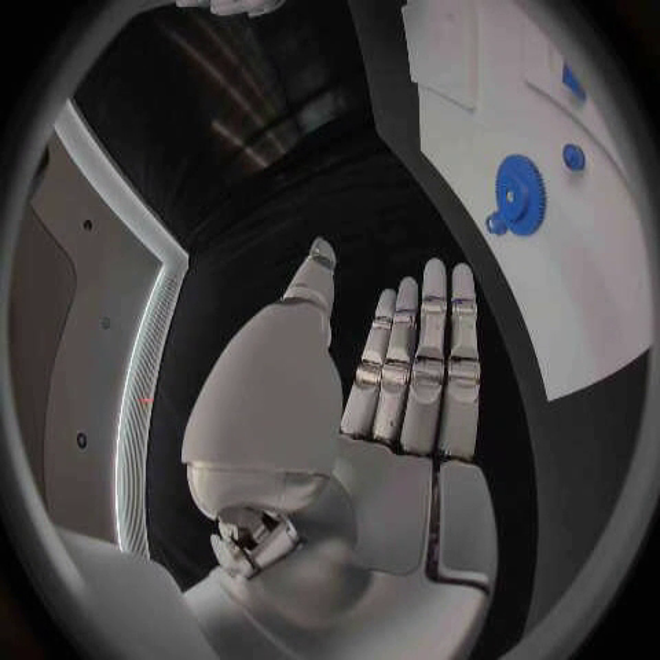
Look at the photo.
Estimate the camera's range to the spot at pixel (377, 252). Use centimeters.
81.7 cm
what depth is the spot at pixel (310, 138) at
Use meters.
0.922 m
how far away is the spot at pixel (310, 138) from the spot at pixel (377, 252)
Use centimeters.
76.1 cm
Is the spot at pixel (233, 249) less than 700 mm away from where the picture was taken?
nope
